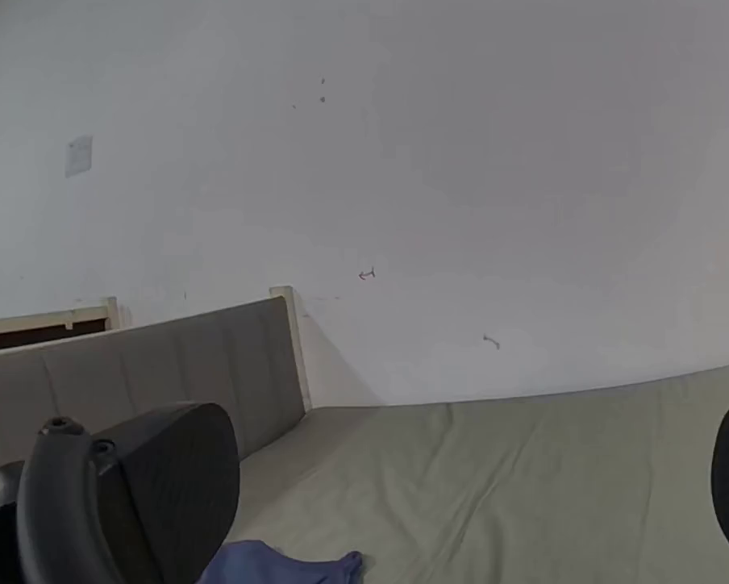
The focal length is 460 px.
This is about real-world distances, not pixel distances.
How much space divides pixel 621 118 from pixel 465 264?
23.18 inches

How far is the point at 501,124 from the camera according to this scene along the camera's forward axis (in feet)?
3.752

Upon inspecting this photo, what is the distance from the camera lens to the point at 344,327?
1.400 meters

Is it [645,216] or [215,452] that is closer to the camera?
[215,452]

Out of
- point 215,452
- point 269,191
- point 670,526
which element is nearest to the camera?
point 215,452

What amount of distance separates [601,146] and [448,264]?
1.745ft

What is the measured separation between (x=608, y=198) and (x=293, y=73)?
1053mm

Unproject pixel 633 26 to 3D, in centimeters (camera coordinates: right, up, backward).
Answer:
(72.4, 72.4, -95.5)

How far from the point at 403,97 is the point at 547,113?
42.2 centimetres

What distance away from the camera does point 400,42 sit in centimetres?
122.5

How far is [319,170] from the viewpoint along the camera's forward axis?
54.04 inches

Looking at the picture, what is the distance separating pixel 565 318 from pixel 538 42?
0.779 metres

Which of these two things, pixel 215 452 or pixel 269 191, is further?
pixel 269 191

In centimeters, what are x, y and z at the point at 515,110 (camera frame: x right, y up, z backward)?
(40.2, 48.9, -112.4)

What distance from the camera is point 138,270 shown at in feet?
5.662

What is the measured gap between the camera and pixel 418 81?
1219mm

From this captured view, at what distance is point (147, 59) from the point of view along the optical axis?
1.641m

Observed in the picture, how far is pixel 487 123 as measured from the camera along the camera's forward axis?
3.802 ft

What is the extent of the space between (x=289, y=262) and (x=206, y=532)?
1.384 metres

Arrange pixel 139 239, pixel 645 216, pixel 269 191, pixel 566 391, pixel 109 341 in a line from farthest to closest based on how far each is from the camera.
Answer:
1. pixel 139 239
2. pixel 269 191
3. pixel 566 391
4. pixel 645 216
5. pixel 109 341

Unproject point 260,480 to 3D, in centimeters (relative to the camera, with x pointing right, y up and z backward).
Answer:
(-24.0, -41.4, -96.4)

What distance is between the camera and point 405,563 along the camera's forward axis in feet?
2.002

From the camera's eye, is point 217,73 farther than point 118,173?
No
